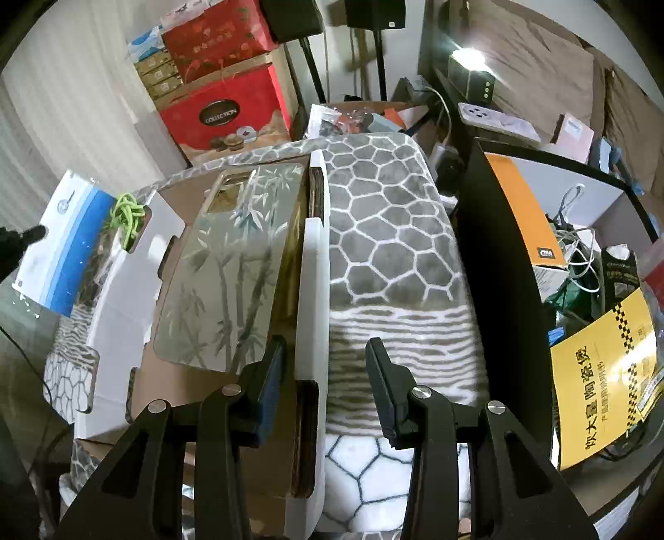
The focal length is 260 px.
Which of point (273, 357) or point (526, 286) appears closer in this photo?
point (273, 357)

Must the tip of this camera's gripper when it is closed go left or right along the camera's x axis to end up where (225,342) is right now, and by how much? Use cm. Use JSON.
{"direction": "left", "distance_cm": 5.3}

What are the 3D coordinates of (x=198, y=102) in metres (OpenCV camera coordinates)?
(-0.330, -0.447, 0.486)

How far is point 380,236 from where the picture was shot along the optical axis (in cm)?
21.3

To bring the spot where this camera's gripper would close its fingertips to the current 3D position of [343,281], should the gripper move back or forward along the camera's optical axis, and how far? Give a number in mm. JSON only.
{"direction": "forward", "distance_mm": 68}

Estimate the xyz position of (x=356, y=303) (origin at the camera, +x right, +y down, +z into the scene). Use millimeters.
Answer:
(22, 21, 186)

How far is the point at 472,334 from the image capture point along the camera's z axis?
0.513 feet

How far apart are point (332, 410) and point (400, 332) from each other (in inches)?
2.77

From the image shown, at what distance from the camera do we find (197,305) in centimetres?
13.2

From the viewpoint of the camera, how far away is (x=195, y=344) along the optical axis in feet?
0.397

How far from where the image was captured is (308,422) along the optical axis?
0.336 feet

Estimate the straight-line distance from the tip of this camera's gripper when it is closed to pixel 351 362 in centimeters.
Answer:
4.4

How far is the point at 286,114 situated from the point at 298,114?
188 mm

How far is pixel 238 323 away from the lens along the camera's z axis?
12.4 cm

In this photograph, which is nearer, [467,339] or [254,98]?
[467,339]

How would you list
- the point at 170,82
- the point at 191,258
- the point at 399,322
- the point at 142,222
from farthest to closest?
the point at 170,82 → the point at 142,222 → the point at 399,322 → the point at 191,258

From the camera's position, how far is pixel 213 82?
0.478 meters

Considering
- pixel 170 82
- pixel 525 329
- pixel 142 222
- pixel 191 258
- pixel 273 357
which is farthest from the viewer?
pixel 170 82

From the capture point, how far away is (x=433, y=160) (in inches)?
18.24

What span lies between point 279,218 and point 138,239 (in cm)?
15.4

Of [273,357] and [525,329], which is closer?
[273,357]

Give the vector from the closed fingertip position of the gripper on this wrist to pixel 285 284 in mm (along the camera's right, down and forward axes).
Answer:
(-22, -32, 3)

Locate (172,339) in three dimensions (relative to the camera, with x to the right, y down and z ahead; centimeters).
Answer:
(-8.8, 3.6, 12.4)

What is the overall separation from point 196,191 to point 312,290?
0.181 m

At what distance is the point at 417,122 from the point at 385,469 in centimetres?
71.8

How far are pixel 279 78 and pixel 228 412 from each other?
78.1 cm

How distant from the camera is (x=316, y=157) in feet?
0.602
